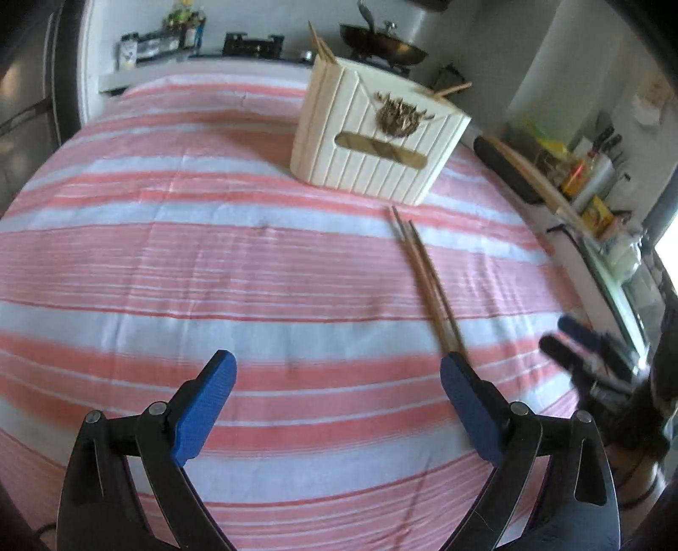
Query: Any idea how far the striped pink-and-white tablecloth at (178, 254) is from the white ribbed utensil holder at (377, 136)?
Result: 19.7 centimeters.
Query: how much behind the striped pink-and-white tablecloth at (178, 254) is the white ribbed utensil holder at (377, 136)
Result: 5.0 centimeters.
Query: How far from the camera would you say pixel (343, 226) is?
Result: 23.0 centimeters.
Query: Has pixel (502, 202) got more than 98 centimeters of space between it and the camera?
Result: No.
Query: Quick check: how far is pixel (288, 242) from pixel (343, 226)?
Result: 5.6 centimeters.
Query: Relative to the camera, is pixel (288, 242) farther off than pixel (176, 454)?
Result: Yes.
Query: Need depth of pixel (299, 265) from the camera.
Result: 19.0 centimeters.
